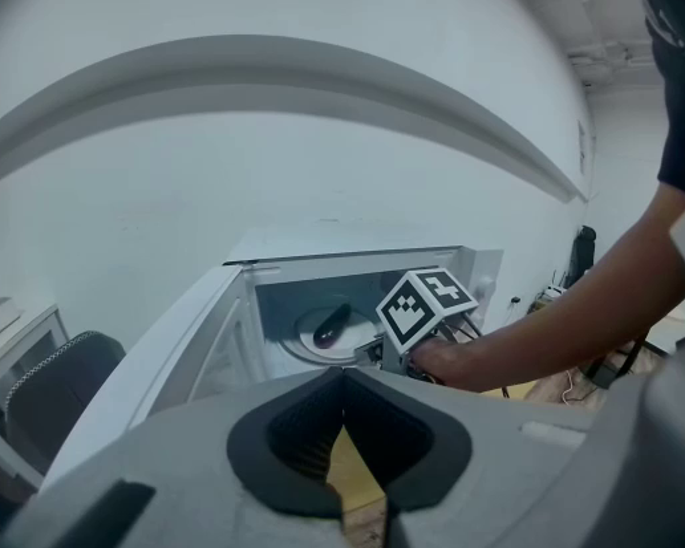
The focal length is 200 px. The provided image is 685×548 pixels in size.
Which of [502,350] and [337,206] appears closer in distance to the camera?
[502,350]

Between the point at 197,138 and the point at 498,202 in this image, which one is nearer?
the point at 197,138

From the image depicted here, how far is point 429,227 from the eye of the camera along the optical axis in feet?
2.683

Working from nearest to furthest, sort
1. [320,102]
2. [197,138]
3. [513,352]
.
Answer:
[513,352]
[197,138]
[320,102]

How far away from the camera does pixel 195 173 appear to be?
1.550 ft

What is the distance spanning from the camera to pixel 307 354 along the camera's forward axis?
36.1cm

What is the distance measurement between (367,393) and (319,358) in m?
0.293

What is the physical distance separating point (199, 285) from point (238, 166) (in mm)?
517

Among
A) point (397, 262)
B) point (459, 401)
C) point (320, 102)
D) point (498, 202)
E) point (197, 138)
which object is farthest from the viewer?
point (498, 202)

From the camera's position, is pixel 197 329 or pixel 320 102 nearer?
pixel 197 329

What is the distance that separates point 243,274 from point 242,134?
0.533 m

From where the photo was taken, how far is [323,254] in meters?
0.233

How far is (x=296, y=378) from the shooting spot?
0.090 meters

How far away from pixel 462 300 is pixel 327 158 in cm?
59.2

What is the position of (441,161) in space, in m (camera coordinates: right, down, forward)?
(0.418, -0.477, 0.731)

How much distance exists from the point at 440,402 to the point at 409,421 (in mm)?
15

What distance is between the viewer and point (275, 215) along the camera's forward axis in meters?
0.598

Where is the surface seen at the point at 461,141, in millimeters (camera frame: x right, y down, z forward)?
(538, -600, 730)

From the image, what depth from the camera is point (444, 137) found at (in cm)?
69.7

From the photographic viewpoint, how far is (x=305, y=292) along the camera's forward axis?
1.726 feet

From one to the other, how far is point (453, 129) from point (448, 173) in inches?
8.06

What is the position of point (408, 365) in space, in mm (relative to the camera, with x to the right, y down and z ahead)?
(76, 106, 214)

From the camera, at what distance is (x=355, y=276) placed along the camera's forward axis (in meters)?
0.558
